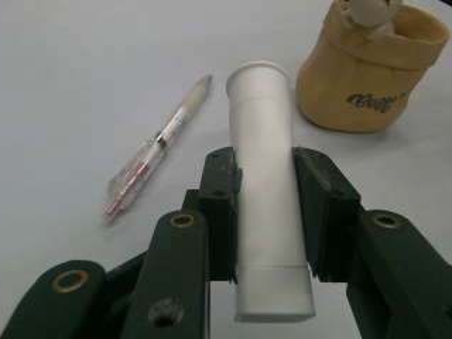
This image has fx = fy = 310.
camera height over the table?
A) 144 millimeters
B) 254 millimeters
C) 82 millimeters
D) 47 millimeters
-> A) 144 millimeters
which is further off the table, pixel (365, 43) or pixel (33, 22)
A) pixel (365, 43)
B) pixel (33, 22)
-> A) pixel (365, 43)
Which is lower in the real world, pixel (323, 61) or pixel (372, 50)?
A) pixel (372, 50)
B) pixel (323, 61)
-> B) pixel (323, 61)
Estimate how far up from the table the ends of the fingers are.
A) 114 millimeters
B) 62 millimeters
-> B) 62 millimeters
